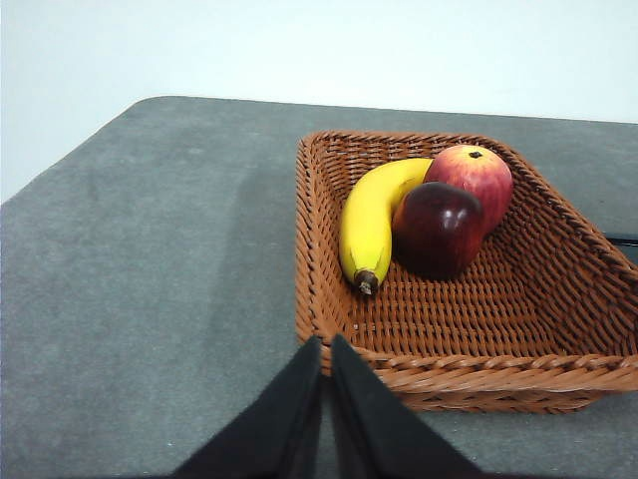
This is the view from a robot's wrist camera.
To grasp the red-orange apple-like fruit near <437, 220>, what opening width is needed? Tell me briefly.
Around 0.062 metres across.
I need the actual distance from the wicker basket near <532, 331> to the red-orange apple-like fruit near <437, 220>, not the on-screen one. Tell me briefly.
Approximately 0.092 metres.
